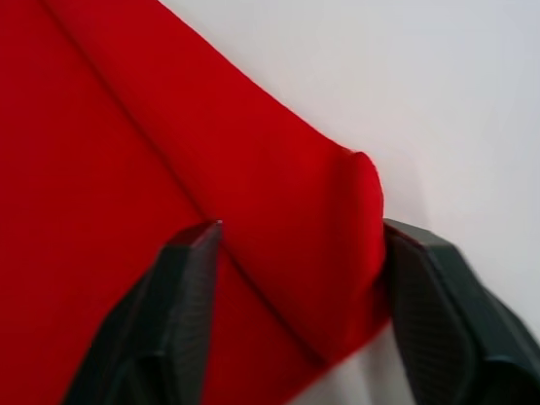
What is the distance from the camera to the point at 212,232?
0.09 meters

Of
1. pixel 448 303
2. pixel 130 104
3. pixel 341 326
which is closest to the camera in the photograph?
pixel 448 303

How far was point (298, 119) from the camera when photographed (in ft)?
0.40

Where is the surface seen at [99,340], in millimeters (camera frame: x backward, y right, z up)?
(-64, -28, -23)

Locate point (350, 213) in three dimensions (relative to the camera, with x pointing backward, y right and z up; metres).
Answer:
(-0.095, 0.020, -0.003)

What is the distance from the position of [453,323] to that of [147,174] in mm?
102

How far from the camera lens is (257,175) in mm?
113

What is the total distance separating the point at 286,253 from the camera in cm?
9.7

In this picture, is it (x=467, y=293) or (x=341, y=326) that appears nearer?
(x=467, y=293)

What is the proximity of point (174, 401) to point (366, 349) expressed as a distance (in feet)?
0.15

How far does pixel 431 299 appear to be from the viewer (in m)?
0.07

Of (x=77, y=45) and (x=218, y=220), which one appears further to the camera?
(x=77, y=45)

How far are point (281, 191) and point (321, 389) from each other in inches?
2.02

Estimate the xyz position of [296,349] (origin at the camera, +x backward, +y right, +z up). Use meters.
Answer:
(-0.090, 0.006, -0.035)

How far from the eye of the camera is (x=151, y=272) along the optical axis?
0.07m

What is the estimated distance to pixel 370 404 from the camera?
0.08 metres

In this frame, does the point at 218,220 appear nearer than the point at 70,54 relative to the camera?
Yes

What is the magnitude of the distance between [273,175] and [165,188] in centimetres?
3.7

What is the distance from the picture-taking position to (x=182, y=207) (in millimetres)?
119

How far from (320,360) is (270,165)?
55mm

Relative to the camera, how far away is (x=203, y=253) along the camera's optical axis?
0.08 meters

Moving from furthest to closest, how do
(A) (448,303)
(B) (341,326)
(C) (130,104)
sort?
(C) (130,104), (B) (341,326), (A) (448,303)
